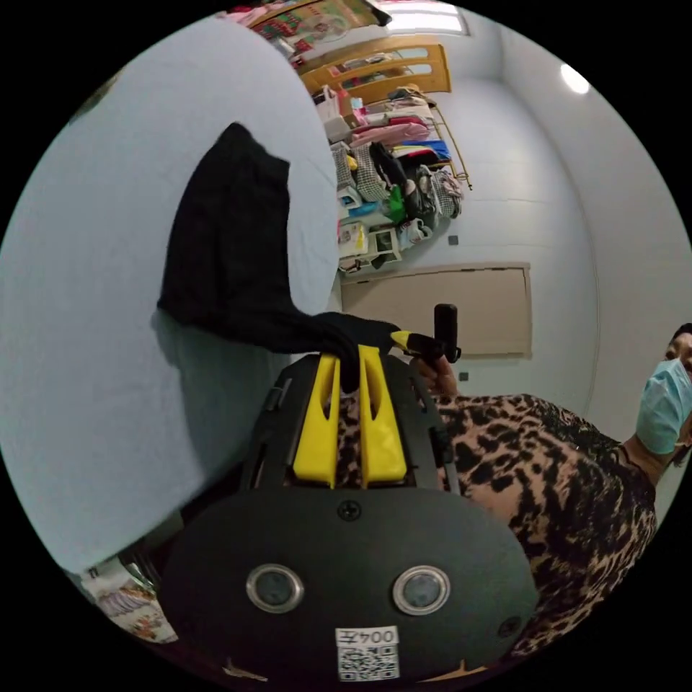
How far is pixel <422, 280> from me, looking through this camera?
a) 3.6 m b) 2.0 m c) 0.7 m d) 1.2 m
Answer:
b)
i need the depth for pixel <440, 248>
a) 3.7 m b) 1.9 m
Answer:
b)
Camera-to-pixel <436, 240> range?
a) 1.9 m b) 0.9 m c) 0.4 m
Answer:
a)
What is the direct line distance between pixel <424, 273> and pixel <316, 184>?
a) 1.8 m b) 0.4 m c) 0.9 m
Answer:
a)
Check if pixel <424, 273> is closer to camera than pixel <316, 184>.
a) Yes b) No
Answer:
b)
